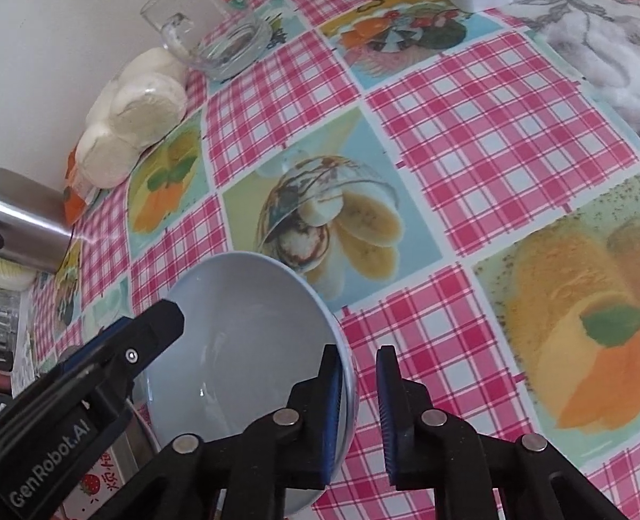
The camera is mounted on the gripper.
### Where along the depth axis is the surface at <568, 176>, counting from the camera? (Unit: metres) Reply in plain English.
Looking through the camera, the surface at <568, 176> is about 0.125 metres away.

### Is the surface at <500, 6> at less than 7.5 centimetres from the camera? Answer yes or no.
no

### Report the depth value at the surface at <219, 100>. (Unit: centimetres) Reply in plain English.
The camera sees the surface at <219, 100> at a depth of 26.6 centimetres.

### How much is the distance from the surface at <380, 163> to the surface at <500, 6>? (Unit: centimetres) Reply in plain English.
The surface at <380, 163> and the surface at <500, 6> are 17.3 centimetres apart.

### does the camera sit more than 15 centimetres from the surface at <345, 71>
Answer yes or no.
yes

